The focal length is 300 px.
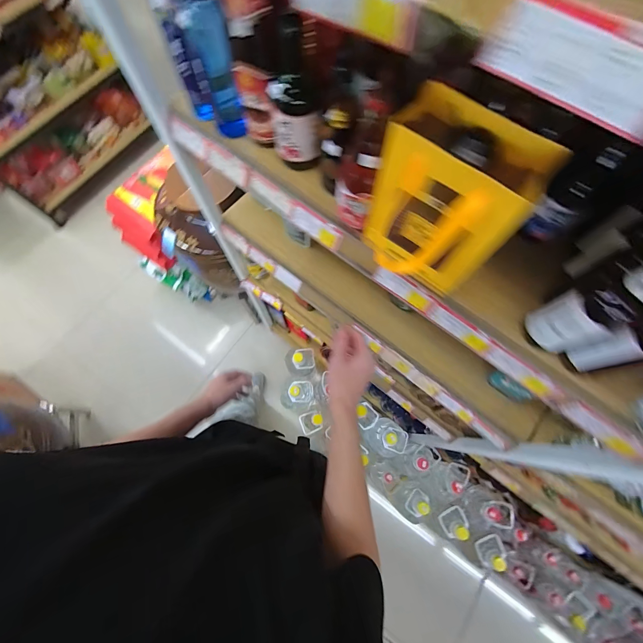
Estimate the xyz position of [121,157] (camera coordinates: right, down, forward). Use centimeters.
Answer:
(-128.2, -105.4, 194.3)

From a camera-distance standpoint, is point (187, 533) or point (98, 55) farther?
point (98, 55)

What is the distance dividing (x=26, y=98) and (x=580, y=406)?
241.0 cm

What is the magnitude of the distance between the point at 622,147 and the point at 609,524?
0.72 m

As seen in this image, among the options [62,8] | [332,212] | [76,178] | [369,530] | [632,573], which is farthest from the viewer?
[76,178]

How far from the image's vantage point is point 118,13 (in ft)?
1.43

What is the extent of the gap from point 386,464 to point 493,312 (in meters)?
1.10

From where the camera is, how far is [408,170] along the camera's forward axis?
296 mm

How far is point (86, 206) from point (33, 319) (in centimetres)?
82.3

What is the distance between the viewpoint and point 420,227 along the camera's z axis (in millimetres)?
346

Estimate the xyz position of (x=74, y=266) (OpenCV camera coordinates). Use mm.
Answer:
(-1652, -370, 2022)

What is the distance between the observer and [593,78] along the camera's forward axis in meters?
0.15

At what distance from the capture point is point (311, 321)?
1051mm

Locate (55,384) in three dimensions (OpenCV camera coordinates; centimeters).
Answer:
(-174.4, 41.5, 198.6)

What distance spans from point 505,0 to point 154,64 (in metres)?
0.60

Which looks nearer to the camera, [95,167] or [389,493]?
[389,493]

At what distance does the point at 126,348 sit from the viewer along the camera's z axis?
7.111 ft

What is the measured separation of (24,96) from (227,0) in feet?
6.26

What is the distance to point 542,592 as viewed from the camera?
1140 millimetres

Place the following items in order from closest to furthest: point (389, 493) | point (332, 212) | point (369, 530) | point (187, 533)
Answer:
point (187, 533) → point (369, 530) → point (332, 212) → point (389, 493)

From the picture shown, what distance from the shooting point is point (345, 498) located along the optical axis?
414mm

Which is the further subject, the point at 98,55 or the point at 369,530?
the point at 98,55

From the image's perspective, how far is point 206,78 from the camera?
1.360 ft
